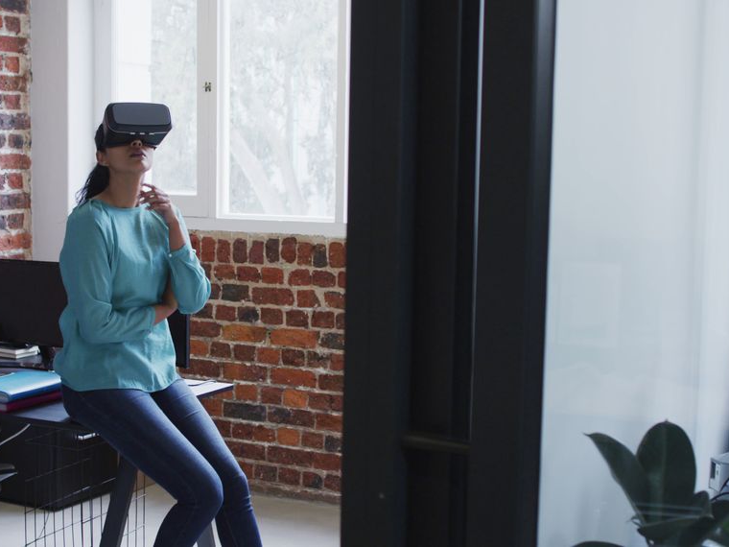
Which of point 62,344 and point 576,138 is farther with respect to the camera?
point 62,344

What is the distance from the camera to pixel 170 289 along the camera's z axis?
2890 mm

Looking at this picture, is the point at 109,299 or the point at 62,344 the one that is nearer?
the point at 109,299

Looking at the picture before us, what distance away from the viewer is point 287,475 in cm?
424

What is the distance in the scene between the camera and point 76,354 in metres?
2.75

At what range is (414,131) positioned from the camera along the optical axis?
3.85 feet

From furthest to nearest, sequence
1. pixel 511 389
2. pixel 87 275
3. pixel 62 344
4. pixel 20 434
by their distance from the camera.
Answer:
pixel 20 434
pixel 62 344
pixel 87 275
pixel 511 389

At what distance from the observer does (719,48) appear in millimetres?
1160

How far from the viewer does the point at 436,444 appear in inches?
45.9

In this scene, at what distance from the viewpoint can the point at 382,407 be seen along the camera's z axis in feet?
3.81

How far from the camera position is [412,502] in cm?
120

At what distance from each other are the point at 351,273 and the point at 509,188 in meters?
0.20

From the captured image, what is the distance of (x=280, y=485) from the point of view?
4.25m

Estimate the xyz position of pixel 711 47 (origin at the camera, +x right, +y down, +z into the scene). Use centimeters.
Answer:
(38, -25, 116)

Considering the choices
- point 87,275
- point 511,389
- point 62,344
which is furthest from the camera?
point 62,344

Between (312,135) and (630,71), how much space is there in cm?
307

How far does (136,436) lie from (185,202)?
179 cm

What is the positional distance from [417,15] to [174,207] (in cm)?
190

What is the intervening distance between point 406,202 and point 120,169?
1.86 meters

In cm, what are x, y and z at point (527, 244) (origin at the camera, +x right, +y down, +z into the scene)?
(17, -3, 108)

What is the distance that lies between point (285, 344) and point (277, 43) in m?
1.21

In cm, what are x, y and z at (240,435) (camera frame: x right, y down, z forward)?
(-52, 67, 431)

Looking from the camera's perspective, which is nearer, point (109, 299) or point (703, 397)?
point (703, 397)
